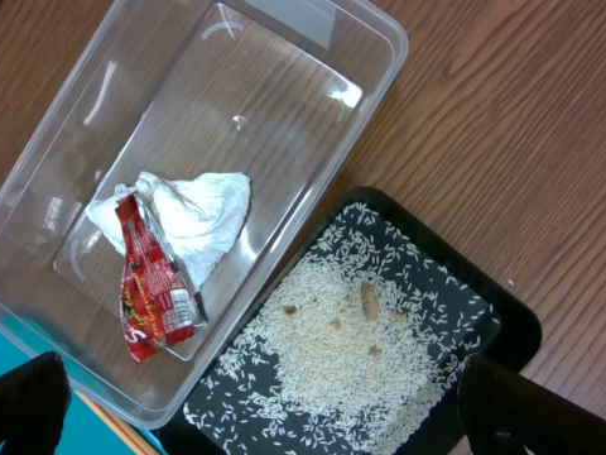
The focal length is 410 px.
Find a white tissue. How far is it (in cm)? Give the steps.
Pixel: (198, 206)
Opposite edges: (119, 184), (235, 239)
Apparent span = sqrt((235 - 119)**2 + (239 - 184)**2) = 128 px
Real span ~ 11.3 cm
Depth = focal length * real span / apparent span = 410 * 11.3 / 128 = 36.2 cm
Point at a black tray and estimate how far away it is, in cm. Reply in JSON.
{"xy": [510, 345], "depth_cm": 32.6}
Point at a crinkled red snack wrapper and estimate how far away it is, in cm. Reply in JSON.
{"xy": [157, 302], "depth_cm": 34.1}
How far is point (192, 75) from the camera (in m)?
0.371
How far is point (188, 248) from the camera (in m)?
0.340
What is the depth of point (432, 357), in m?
0.346
